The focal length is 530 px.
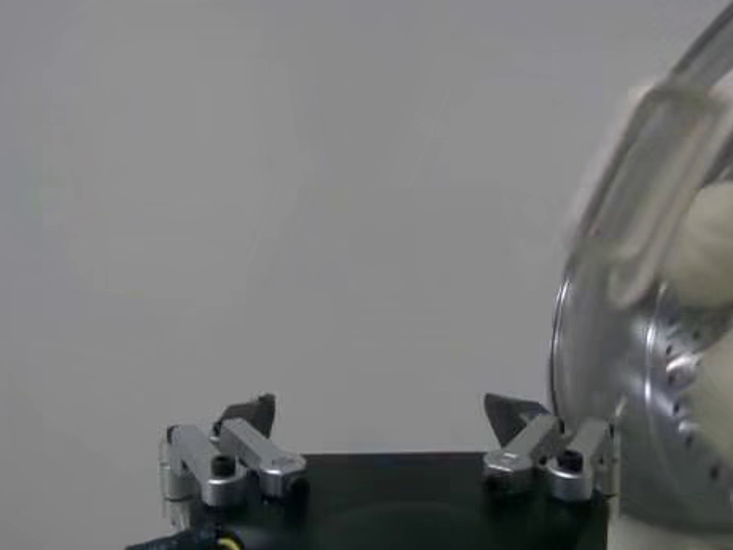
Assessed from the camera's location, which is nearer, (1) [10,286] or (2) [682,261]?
(2) [682,261]

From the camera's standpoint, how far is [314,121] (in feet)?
1.90

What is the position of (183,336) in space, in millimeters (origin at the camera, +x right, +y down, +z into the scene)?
(-215, 72, 607)

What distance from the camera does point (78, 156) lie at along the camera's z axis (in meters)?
0.59

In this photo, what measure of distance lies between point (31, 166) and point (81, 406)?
28.8cm

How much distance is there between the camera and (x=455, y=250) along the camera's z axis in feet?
1.95

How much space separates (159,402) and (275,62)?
0.41 metres

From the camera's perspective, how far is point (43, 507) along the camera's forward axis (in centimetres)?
63.2

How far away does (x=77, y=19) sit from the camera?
1.885 feet

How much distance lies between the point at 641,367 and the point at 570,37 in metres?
0.38

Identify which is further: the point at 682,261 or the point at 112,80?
the point at 112,80

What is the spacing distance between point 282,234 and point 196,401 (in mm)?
225

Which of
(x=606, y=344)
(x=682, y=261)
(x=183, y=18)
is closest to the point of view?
(x=682, y=261)

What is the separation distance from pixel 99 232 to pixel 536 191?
499 millimetres

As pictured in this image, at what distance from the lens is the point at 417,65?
22.44 inches

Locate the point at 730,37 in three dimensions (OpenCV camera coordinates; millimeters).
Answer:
(213, -139, 315)

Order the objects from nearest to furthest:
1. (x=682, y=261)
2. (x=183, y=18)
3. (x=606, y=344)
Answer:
(x=682, y=261) → (x=606, y=344) → (x=183, y=18)

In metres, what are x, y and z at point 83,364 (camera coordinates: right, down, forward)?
(-0.338, 0.107, 0.610)

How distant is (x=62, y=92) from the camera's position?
0.58m

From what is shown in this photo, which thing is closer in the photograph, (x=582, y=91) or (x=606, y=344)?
(x=606, y=344)

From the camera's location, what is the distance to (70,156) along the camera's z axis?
0.59 metres

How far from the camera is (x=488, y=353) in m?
0.61

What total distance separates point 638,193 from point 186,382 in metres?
0.51
